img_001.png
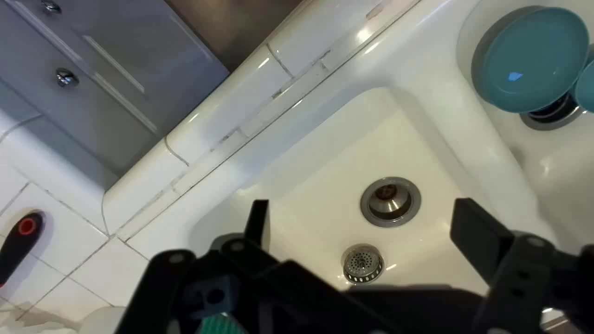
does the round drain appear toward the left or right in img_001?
right
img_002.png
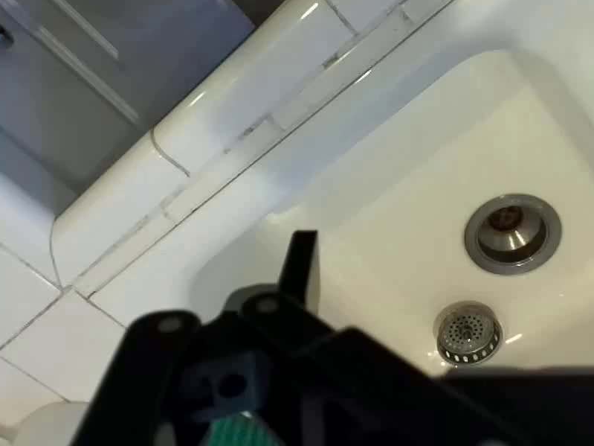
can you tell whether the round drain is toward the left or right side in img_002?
right
